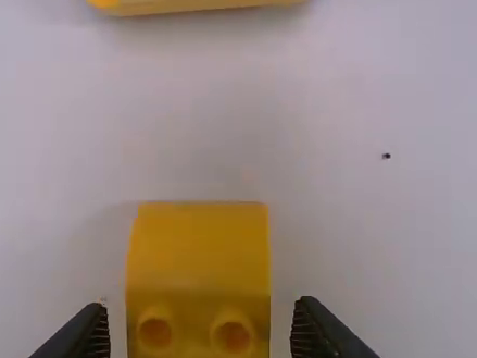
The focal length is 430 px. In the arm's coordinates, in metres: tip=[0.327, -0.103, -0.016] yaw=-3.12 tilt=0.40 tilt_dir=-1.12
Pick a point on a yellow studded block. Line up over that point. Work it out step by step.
Yellow studded block: pixel (199, 263)
Where the gripper would land: (201, 323)
Error right in the picture ~ 0.000 m
Error up in the picture ~ 0.015 m
Picture right, in the arm's axes = (cos(yaw), sin(yaw)) = (cos(-3.12), sin(-3.12)) = (-1.000, -0.022)
Picture up, in the arm's axes = (-sin(yaw), cos(yaw)) = (0.022, -1.000)
Move = error right * picture right + error up * picture up = 0.000 * (-1.000, -0.022) + 0.015 * (0.022, -1.000) = (0.000, -0.015) m
New position = tip + move = (0.327, -0.103) + (0.000, -0.015) = (0.327, -0.118) m
Distance to move = sqrt(0.000**2 + (-0.015)**2) = 0.015 m
Lined up to begin with (within 0.02 m)? 0.015 < 0.02, so yes
